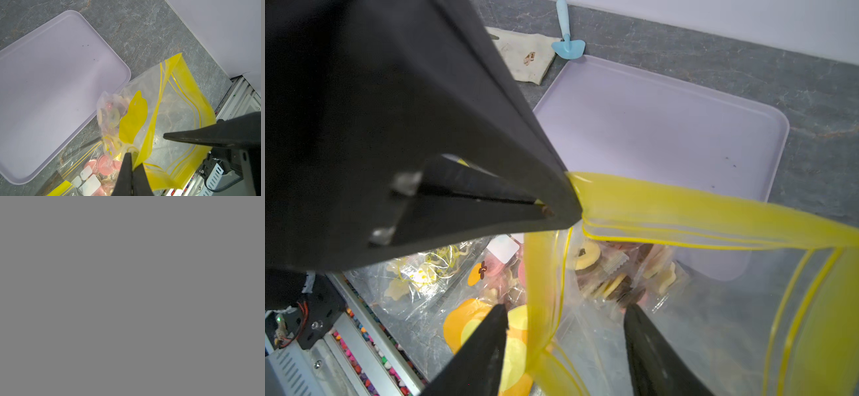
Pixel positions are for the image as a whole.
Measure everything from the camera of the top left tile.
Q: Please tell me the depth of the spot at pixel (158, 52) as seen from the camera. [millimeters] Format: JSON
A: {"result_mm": 387}
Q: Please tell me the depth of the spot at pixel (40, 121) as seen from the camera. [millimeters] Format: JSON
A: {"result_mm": 275}
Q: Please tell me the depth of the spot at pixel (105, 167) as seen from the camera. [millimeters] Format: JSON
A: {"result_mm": 271}
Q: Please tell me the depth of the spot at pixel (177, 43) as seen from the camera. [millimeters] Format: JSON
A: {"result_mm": 414}
